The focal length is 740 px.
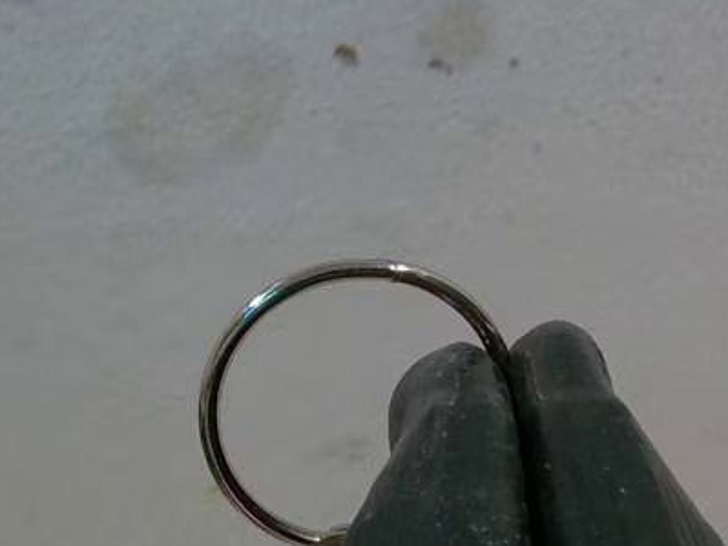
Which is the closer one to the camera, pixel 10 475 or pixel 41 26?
pixel 41 26

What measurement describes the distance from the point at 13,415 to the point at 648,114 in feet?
1.031

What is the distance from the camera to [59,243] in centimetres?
32.4

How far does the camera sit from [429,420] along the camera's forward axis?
0.073m

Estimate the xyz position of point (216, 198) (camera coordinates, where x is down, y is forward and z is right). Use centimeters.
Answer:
(-3.0, 30.5, -5.8)

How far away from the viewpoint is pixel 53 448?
37.1 centimetres

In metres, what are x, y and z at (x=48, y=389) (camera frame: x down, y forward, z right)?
(0.055, 0.356, -0.146)

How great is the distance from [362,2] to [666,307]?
0.166 meters

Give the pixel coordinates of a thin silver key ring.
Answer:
(327, 400)

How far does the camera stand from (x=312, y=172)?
0.963 feet

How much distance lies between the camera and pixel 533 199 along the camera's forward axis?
0.283 meters

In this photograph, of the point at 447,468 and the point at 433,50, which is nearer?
the point at 447,468

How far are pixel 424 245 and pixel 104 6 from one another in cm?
14.4

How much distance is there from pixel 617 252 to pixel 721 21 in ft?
0.293

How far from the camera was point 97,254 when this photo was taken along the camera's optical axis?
1.060 feet

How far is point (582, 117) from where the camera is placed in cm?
26.8

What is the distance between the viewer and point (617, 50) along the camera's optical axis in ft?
0.844
